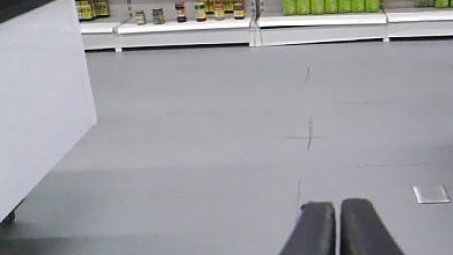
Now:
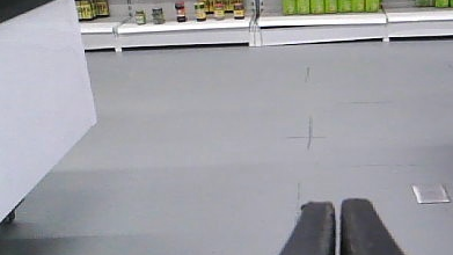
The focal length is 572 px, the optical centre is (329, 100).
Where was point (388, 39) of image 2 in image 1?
[388, 40]
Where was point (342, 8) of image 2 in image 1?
[342, 8]
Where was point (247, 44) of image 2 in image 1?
[247, 44]
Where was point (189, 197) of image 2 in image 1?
[189, 197]
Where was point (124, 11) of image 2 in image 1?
[124, 11]
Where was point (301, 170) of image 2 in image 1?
[301, 171]
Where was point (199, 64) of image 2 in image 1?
[199, 64]
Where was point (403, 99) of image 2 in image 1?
[403, 99]
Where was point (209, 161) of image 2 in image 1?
[209, 161]
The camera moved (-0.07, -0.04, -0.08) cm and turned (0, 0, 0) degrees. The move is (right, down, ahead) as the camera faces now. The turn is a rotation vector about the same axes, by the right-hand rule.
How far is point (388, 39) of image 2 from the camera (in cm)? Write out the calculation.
In image 1: (388, 40)
Lens distortion: small
With the camera's turn undone = (388, 40) rotated by (0, 0, 0) degrees = (388, 40)
Disparity in y = 40 - 39 = 1 px, too small to triangulate
Depth ≈ 404.2 cm
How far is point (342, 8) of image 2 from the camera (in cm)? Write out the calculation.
In image 1: (342, 8)
Lens distortion: small
With the camera's turn undone = (342, 8) rotated by (0, 0, 0) degrees = (342, 8)
Disparity in x = 342 - 342 = 0 px, too small to triangulate
Depth ≈ 414.6 cm
